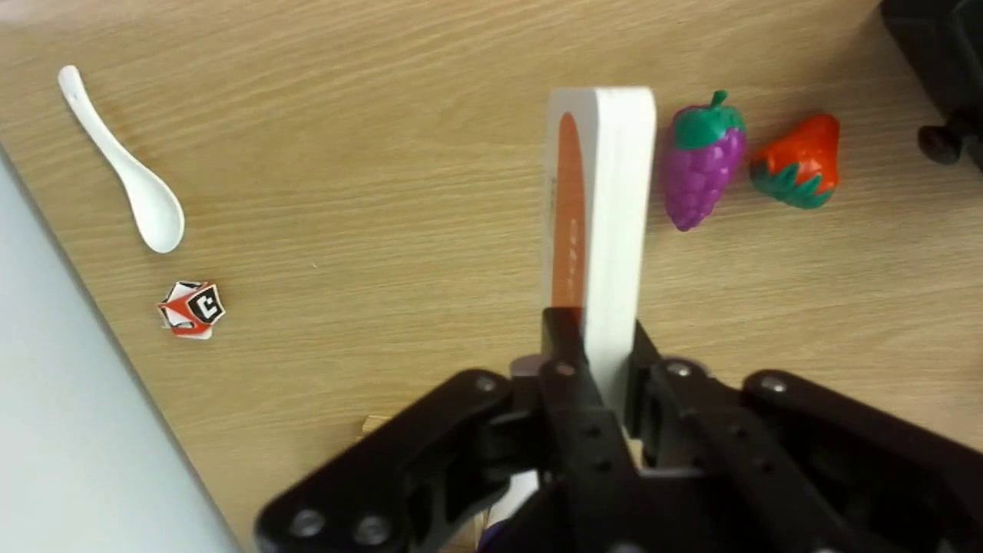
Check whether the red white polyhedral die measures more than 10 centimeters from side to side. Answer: no
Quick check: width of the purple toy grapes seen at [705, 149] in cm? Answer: Just about 3.8 centimeters.
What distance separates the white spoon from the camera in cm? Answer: About 43.8 centimeters from the camera.
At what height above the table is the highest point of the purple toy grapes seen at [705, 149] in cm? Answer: Its top is 4.7 centimeters up.
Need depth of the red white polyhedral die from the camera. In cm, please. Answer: 46.8 centimeters.
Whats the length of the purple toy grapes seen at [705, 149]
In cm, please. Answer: About 8.1 centimeters.
